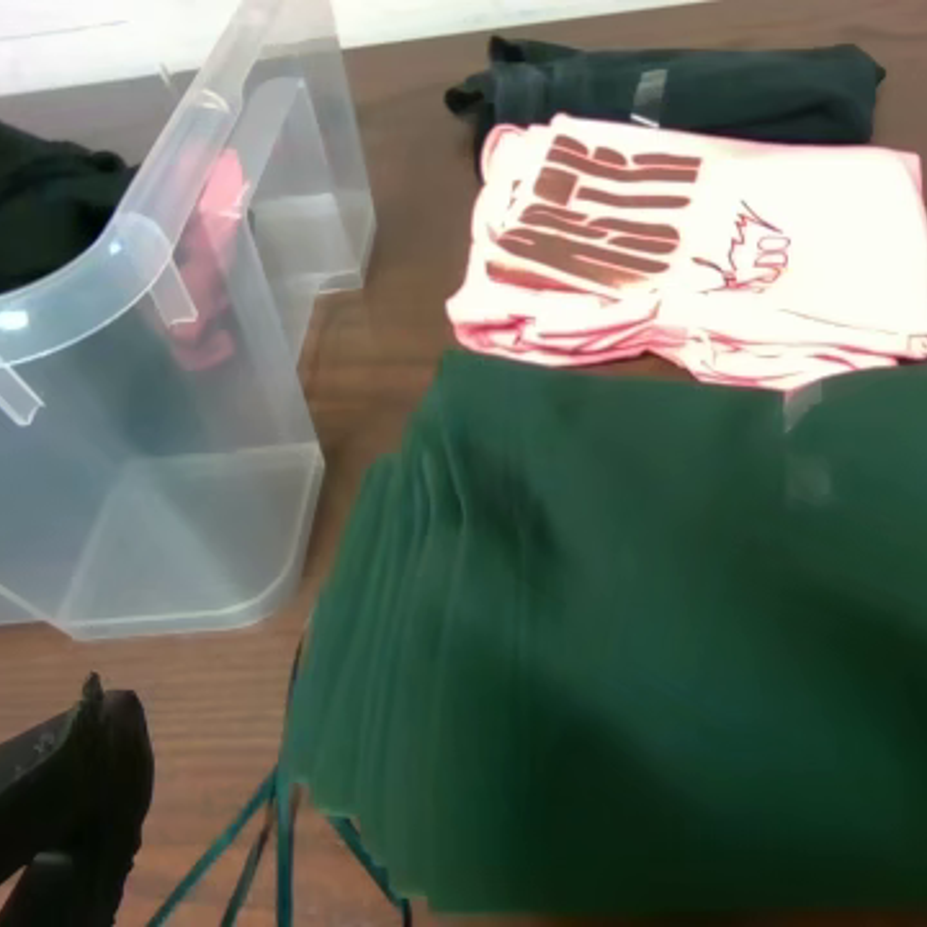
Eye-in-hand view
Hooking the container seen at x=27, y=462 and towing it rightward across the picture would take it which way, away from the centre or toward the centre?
toward the centre
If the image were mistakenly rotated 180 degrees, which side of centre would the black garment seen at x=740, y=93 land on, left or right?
left
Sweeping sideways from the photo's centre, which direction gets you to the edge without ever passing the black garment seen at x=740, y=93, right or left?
left
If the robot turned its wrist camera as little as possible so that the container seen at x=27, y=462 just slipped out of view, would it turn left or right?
right
